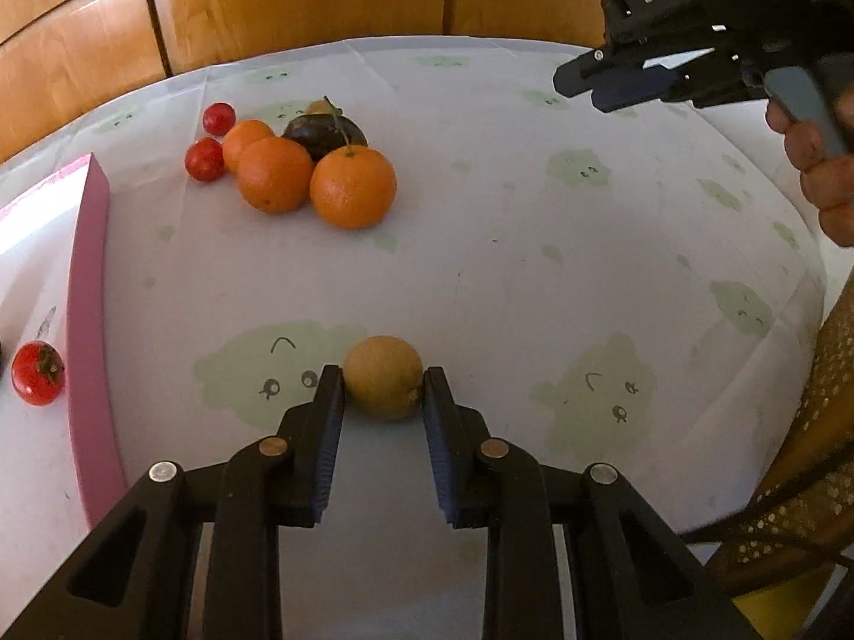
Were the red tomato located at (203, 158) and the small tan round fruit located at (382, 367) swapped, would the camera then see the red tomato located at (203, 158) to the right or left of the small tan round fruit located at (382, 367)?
right
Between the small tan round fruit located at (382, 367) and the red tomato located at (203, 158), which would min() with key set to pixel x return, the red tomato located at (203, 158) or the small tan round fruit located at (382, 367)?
the red tomato
